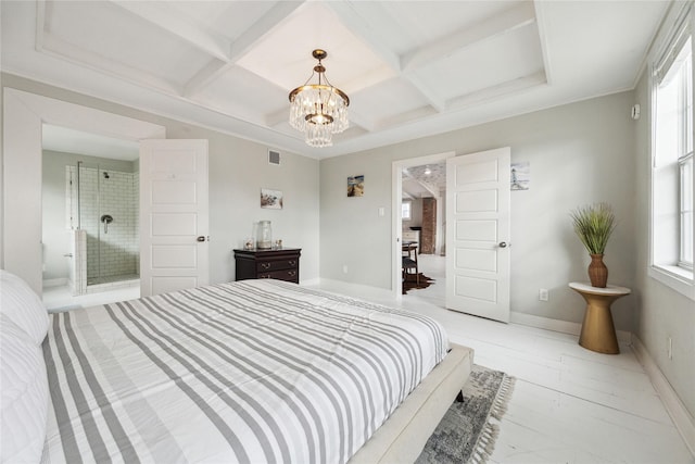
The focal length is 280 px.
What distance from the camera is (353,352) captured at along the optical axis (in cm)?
108

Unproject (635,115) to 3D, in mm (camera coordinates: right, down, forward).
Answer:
(2579, -1039, 2488)

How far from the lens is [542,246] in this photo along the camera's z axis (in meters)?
3.06

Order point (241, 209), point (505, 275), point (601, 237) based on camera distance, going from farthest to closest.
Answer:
point (241, 209), point (505, 275), point (601, 237)

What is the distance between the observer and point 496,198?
3254 mm

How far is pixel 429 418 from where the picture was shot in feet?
3.84

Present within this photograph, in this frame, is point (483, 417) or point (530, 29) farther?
point (530, 29)

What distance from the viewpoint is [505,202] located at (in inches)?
125

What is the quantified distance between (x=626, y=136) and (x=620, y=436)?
2.60 meters

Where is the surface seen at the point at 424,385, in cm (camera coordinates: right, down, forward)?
(34, 69, 125)

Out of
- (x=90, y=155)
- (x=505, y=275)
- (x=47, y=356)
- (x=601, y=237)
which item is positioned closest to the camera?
(x=47, y=356)

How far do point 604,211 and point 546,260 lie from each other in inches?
27.1

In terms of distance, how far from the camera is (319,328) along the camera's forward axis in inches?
52.9

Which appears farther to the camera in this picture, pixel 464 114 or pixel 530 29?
pixel 464 114

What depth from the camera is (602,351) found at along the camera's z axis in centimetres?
242

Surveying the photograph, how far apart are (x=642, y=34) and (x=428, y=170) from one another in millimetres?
5908

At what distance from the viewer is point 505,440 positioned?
1.45 m

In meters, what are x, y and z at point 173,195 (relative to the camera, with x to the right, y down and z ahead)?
(-1.99, -0.42, 3.18)

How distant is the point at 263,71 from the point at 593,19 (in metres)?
2.50

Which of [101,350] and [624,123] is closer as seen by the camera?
[101,350]

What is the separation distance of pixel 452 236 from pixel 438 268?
12.9 feet

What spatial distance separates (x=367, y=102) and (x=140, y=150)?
2.59m

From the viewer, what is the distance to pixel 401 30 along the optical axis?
2.08 m
